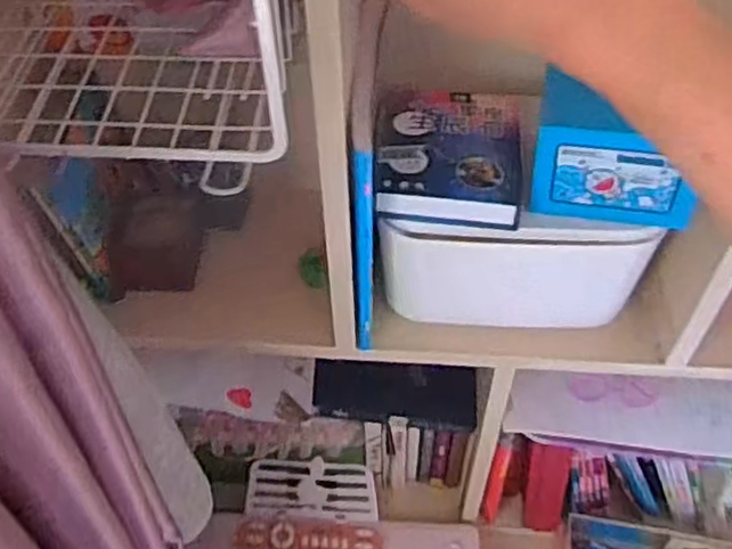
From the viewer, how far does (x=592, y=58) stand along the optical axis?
11.96 inches

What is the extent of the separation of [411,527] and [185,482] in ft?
1.139

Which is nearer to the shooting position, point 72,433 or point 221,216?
point 72,433

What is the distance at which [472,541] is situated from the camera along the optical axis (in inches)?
40.93

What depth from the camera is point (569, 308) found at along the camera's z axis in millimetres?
708

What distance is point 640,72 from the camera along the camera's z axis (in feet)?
0.983

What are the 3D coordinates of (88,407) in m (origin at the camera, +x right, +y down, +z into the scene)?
(-0.180, 0.086, 0.497)

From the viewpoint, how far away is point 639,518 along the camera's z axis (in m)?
1.070

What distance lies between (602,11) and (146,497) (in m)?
0.538

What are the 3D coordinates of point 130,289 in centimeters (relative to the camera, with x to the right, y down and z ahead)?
(-23.5, 1.5, 75.6)

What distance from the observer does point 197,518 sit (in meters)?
0.880

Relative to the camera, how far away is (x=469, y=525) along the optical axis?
1.053 m

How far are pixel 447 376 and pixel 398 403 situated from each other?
0.066 meters

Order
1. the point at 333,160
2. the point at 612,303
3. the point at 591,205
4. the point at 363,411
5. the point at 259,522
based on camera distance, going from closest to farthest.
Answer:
the point at 333,160
the point at 591,205
the point at 612,303
the point at 363,411
the point at 259,522

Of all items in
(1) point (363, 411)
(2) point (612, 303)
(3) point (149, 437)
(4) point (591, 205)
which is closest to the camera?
(4) point (591, 205)

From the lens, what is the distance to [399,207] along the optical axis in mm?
603

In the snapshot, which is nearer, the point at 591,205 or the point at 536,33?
the point at 536,33

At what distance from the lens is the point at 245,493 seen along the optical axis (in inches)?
41.84

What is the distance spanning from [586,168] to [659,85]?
0.920 ft

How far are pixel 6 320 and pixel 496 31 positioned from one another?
283 mm

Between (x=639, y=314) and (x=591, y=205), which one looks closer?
(x=591, y=205)

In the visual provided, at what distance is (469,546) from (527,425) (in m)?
0.279

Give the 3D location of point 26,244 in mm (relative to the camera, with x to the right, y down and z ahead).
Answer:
(-183, -17, 405)
